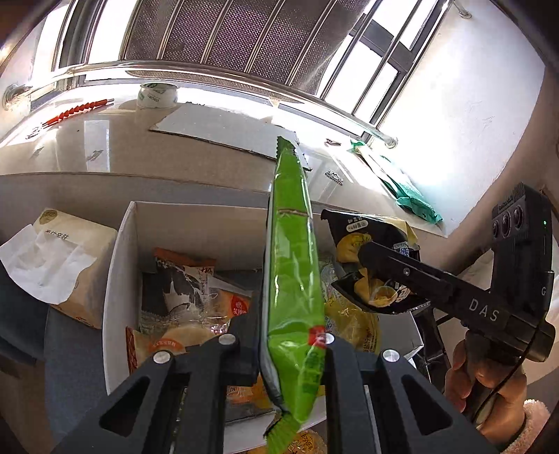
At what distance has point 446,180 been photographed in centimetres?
51.2

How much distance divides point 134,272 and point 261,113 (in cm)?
52.3

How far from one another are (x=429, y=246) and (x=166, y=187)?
2.114 feet

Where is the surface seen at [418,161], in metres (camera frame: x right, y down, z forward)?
(0.517, -0.293, 0.611)

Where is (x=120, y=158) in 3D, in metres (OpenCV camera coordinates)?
(-0.192, -0.104, 0.199)

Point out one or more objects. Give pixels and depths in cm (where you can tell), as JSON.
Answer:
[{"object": "green seaweed snack packet", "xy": [291, 279], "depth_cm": 9.4}, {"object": "chip bag", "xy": [367, 238]}, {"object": "tape roll", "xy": [157, 94], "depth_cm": 31.0}, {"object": "tissue pack", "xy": [66, 265]}, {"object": "white box", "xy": [118, 265], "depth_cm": 13.1}]

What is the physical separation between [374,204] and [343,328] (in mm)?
285

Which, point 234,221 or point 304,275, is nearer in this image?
point 304,275

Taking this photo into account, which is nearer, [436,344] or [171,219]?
[171,219]

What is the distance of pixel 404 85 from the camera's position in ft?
1.920

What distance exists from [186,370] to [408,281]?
0.129 m

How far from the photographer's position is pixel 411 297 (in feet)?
0.416

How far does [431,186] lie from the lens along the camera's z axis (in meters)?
0.568

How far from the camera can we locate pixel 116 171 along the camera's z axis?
0.182m

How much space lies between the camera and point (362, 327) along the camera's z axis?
17.9 cm

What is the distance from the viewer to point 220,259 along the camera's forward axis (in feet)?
0.879

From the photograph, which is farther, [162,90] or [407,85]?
[407,85]

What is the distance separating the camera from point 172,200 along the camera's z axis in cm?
22.3
